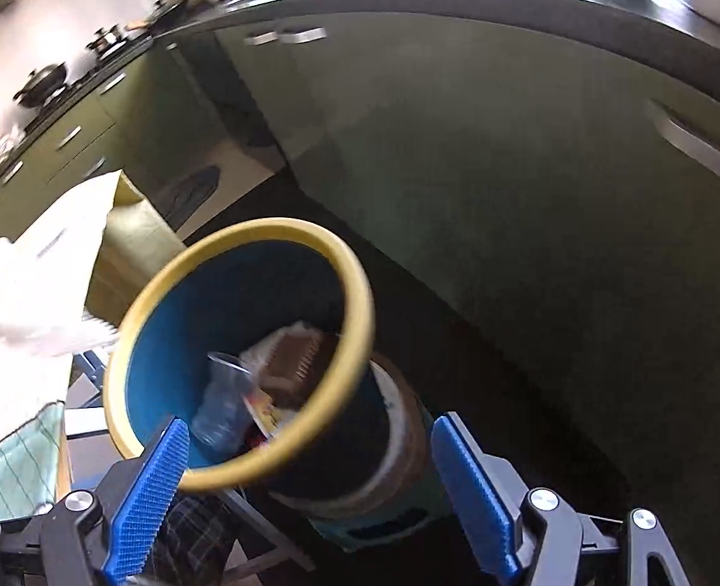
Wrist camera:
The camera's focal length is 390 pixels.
[request] Camera distance of pixel (269, 212)? Use a full sentence.
[reply] Looking through the camera, pixel (269, 212) is about 1.417 m away.
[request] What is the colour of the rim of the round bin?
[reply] Yellow.
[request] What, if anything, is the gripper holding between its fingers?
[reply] Nothing; its fingers are open.
[request] Tell me by how much pixel (400, 95) is farther from the camera than pixel (24, 533). Use a full sentence.
[reply] Subtracting the depth of pixel (24, 533) from that of pixel (400, 95) gives 0.462 m.
[request] Which of the bin seen at (353, 298) or pixel (336, 280) is the shorter distance from the camera? Use a full sentence.
[reply] Checking the bin seen at (353, 298) against pixel (336, 280), the one with less depth is the bin seen at (353, 298).
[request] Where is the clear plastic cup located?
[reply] The clear plastic cup is inside the round bin.
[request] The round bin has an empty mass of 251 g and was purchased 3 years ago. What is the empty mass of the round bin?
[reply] 251 g
[request] What is the distance between the camera and pixel (497, 393)? Use a full sentence.
[reply] The distance from the camera to pixel (497, 393) is 0.776 m.
